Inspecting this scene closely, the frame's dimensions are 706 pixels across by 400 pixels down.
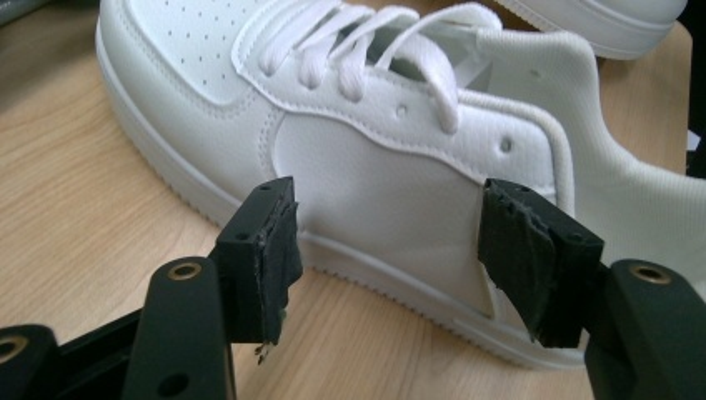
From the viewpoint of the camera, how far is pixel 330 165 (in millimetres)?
125

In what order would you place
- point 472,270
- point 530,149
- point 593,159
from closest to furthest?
point 530,149 → point 472,270 → point 593,159

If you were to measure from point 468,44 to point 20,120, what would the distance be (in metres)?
0.193

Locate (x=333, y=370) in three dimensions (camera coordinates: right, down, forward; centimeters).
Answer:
(-0.8, 7.1, 15.1)

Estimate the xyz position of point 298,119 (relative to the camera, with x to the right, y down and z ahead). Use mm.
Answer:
(-19, -28, 123)

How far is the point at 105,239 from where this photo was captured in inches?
5.87

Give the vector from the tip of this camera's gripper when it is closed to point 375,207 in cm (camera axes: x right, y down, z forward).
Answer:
(-0.2, 0.1, 1.4)

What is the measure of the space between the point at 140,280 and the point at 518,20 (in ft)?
1.090

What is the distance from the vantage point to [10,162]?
152 millimetres

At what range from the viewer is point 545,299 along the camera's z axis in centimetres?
7.3

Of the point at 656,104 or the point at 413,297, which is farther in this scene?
the point at 656,104

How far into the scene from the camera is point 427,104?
0.108m

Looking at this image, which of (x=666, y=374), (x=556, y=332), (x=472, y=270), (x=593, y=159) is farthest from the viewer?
(x=593, y=159)

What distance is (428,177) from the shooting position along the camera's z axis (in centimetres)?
11.1

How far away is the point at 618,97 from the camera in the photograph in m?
0.302

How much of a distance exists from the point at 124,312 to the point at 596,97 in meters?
0.194

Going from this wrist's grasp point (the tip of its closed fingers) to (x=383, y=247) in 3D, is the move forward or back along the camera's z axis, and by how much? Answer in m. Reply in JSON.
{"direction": "forward", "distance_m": 0.022}

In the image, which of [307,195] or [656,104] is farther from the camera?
[656,104]

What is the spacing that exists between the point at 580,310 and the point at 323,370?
10.8cm

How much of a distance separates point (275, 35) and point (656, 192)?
6.35 inches

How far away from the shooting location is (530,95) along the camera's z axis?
13.3 cm

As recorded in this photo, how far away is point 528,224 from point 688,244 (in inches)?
4.53

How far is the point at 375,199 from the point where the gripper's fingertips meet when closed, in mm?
13

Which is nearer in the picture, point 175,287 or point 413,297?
point 175,287

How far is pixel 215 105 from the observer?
129mm

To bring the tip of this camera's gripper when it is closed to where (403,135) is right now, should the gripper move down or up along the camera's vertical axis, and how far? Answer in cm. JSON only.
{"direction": "up", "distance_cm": 2.2}

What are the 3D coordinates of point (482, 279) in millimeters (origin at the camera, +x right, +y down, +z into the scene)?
(41, 25, 116)
